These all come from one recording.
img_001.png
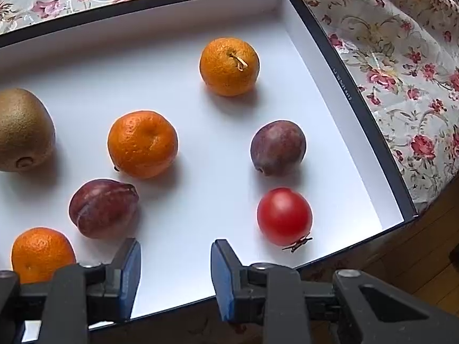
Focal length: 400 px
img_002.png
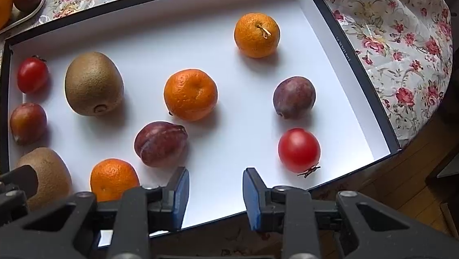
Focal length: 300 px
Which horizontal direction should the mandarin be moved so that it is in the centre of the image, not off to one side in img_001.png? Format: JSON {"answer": "right"}
